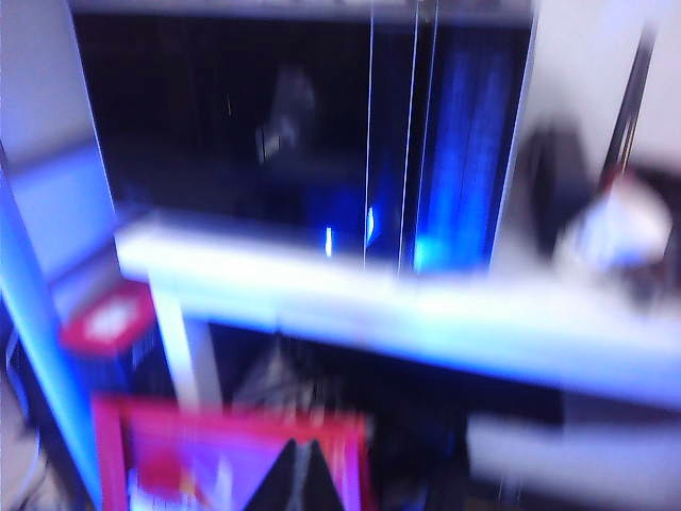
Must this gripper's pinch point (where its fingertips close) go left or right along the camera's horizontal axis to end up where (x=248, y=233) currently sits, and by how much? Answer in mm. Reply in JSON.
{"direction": "left", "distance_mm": 108}

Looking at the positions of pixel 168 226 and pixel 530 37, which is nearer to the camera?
pixel 530 37

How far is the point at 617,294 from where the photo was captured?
1.571 ft

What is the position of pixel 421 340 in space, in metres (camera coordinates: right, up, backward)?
(0.082, -0.094, -0.525)

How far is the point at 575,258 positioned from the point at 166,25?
47.4 cm

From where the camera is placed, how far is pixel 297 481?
0.275 ft

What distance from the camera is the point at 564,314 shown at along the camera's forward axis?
1.507ft

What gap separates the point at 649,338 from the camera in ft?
1.457

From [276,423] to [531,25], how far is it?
50.6cm

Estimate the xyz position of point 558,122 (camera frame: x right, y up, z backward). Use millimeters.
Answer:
(345, 213, -793)

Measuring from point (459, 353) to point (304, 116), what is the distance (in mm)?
294

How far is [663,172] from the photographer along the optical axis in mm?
576

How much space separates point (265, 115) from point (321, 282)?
18.2cm

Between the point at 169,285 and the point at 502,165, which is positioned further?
the point at 169,285

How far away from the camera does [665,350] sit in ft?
1.452

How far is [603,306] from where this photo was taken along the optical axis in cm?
46.5

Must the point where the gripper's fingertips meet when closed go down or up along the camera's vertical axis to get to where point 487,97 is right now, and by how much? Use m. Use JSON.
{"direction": "up", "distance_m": 0.167}

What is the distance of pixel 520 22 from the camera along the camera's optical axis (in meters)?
0.373

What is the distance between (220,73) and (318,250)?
209 mm

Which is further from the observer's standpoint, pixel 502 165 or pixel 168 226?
pixel 168 226

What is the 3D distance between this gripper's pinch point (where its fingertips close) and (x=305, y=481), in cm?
1.4

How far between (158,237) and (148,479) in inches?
13.53

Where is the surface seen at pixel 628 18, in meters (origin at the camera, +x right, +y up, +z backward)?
(0.405, 0.338, -0.696)

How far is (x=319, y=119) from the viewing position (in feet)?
1.537

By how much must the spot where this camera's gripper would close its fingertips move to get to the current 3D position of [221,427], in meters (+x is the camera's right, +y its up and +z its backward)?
(-0.148, -0.181, -0.515)
